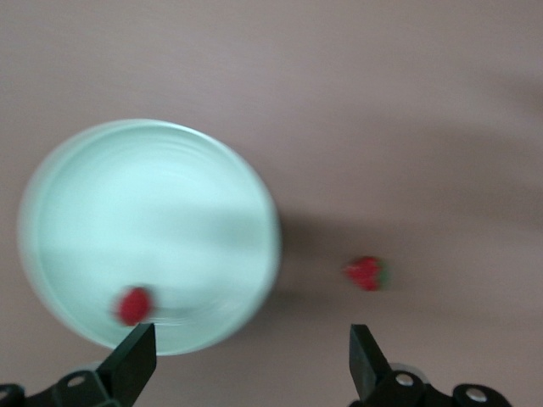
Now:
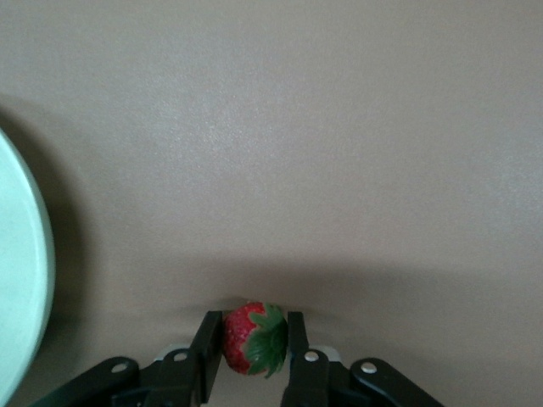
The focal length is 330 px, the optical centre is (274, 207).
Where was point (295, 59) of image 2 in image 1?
[390, 120]
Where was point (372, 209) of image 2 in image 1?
[425, 204]
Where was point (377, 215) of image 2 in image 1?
[428, 207]
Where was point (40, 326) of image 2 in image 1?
[267, 268]
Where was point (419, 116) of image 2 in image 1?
[454, 153]
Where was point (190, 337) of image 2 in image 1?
[326, 273]
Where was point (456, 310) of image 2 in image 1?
[463, 256]
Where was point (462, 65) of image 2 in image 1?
[480, 124]
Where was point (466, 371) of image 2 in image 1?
[465, 286]
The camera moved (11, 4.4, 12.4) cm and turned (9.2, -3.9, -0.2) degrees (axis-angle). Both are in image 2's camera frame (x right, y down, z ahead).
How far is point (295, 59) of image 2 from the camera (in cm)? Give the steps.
Match in image 1: (390, 120)
Lens distortion: small
Without the rotation = (390, 120) rotated by (-9.2, 3.9, 0.2) degrees = (412, 174)
Shift in x = 412 - 295 = 117 px
Pixels from centre = 412 - 274 = 138 px
Depth = (focal length × move right - pixels from centre × move ahead) / shift = (330 × 11 - 138 × 12.4) / 117 = (3630 - 1711.2) / 117 = 1918.8 / 117 = 16.4 cm
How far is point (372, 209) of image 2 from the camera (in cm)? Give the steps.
Match in image 1: (425, 204)
Lens distortion: small
Without the rotation = (425, 204) rotated by (-9.2, 3.9, 0.2) degrees = (455, 259)
Shift in x = 455 - 372 = 83 px
Pixels from centre = 455 - 274 = 181 px
Depth = (focal length × move right - pixels from centre × move ahead) / shift = (330 × 11 - 181 × 12.4) / 83 = (3630 - 2244.4) / 83 = 1385.6 / 83 = 16.7 cm
